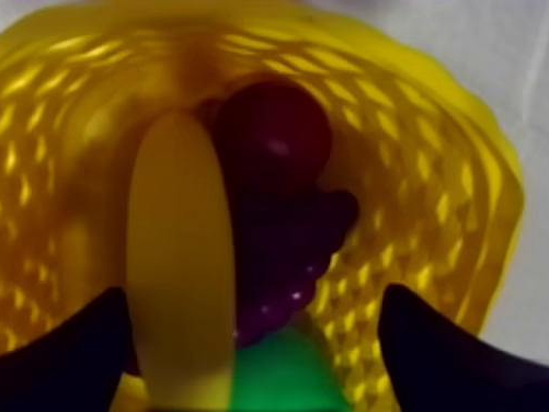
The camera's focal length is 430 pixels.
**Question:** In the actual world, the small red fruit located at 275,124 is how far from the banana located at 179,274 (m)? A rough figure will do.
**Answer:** About 0.07 m.

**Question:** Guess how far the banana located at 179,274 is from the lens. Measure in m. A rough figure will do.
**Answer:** About 0.11 m.

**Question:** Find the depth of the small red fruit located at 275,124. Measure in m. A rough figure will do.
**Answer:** About 0.15 m.

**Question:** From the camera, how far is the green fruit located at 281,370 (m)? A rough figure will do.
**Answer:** About 0.18 m.

